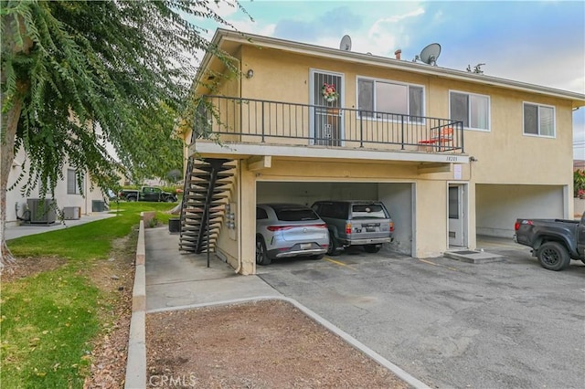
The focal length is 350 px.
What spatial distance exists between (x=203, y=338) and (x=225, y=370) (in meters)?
1.00

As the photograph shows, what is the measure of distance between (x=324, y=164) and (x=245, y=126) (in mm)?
2362

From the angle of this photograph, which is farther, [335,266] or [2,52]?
[335,266]

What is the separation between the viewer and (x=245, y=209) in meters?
8.63

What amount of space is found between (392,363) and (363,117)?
744cm

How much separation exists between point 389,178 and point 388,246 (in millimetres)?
2918

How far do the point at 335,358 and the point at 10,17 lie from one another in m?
6.10

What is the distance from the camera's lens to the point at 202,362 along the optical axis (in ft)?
12.9

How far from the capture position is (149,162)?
5.83m

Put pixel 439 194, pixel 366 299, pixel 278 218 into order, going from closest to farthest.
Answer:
pixel 366 299, pixel 278 218, pixel 439 194

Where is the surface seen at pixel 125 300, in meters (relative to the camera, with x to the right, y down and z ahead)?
(-2.81, 1.80, 5.88)

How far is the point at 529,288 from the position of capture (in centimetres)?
748

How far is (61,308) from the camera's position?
481cm

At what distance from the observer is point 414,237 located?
427 inches

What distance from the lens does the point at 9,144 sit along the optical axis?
631 centimetres

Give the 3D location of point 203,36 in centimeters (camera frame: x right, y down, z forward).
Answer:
(-170, -303, 665)

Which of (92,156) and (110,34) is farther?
(92,156)

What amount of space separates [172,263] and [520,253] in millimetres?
11229

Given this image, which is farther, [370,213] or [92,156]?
[370,213]

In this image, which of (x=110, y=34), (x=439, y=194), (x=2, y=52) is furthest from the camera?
(x=439, y=194)

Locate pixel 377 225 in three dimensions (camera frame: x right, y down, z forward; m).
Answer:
(2.58, 0.94, 10.66)

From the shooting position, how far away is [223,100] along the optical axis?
1053 centimetres

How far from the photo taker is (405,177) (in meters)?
10.6
